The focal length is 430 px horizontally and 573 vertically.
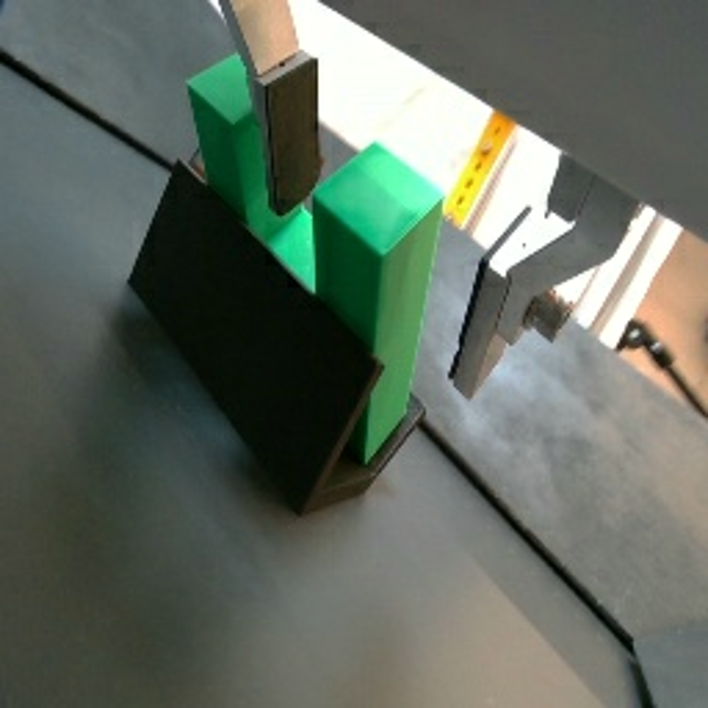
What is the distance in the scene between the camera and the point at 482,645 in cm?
16.7

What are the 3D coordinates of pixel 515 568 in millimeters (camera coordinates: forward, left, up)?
(267, -105, -98)

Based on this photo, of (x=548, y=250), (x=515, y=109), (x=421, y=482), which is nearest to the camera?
(x=515, y=109)

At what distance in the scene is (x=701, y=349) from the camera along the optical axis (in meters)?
4.535

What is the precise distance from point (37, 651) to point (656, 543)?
39.7 centimetres

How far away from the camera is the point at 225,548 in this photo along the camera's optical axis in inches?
4.54

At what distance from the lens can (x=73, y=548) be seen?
0.087 metres

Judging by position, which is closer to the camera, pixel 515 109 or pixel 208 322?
pixel 515 109

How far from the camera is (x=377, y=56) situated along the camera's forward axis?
2.005ft

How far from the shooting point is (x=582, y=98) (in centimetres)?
6.1

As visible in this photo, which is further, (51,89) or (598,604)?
(51,89)

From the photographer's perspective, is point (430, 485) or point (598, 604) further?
point (598, 604)

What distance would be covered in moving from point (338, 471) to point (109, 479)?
93 mm

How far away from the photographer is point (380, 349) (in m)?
0.151

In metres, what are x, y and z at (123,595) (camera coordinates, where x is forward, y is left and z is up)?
(0.086, 0.045, -0.036)

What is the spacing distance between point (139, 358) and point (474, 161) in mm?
500

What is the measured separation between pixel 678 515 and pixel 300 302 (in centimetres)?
35.9

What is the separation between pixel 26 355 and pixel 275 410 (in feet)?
0.248

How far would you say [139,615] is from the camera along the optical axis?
0.281ft

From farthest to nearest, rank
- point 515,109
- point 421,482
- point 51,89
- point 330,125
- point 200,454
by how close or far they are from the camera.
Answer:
point 330,125 → point 51,89 → point 421,482 → point 200,454 → point 515,109

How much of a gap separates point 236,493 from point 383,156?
0.309 ft

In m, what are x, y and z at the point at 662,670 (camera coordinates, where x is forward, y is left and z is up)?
(0.246, -0.181, -0.135)

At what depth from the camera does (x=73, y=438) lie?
0.354 ft
